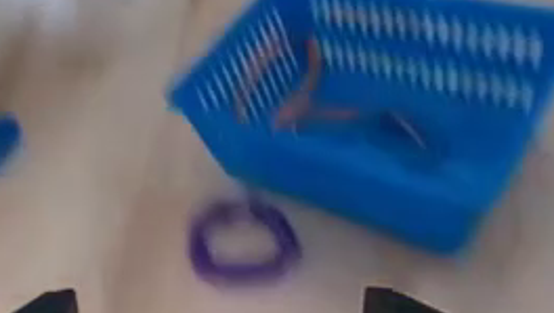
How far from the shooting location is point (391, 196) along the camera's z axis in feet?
0.931

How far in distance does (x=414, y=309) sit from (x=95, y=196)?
29.6cm

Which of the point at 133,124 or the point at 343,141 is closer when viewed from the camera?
the point at 343,141

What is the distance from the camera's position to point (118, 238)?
0.343 meters

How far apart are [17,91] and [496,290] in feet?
1.067

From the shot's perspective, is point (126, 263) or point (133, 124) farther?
point (133, 124)

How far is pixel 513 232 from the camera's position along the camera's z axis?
0.312 m

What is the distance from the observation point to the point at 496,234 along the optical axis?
31.3 centimetres

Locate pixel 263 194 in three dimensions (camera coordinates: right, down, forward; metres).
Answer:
(-0.008, 0.019, 0.348)

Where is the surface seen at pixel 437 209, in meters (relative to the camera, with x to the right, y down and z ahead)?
(0.060, 0.021, 0.275)

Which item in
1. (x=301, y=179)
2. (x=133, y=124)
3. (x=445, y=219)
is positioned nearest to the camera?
(x=445, y=219)

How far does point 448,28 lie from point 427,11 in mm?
13

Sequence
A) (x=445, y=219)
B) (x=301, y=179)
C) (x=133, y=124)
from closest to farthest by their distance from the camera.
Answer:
(x=445, y=219) < (x=301, y=179) < (x=133, y=124)

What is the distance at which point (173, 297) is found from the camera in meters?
0.313

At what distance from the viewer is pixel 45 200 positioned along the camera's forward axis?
372 mm

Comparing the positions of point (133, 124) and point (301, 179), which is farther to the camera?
point (133, 124)

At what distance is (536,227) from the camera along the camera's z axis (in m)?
0.313

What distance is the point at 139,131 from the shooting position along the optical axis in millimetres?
399

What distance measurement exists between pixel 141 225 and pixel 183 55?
139 millimetres

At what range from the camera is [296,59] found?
390 mm

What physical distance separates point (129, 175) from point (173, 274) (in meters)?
0.077

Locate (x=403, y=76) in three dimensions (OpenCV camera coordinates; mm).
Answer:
(64, -41, 376)

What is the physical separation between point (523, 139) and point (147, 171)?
0.632ft
